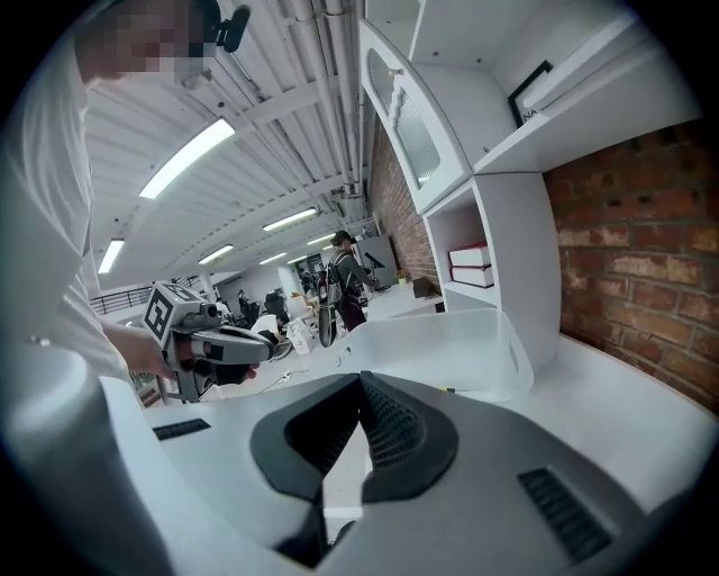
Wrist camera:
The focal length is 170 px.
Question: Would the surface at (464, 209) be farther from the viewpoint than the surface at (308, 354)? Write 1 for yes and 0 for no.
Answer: 0

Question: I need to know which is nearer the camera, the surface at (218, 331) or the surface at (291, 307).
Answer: The surface at (218, 331)

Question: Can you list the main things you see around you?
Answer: Gripper jaws, people, shelves, clear bin, brick wall, ceiling lights

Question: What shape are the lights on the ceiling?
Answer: They are long, narrow rectangles.

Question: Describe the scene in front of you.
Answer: I'm in a large, bright indoor workspace with a white ceiling and exposed pipes. A person in a white top stands on the left with a handheld device, and another person wearing a backpack works at a counter further back. On the right there is a white shelving unit against a brick wall, with a translucent bin below it.

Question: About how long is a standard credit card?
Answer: About 8.6 centimetres

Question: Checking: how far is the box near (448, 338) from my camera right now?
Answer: 0.38 m

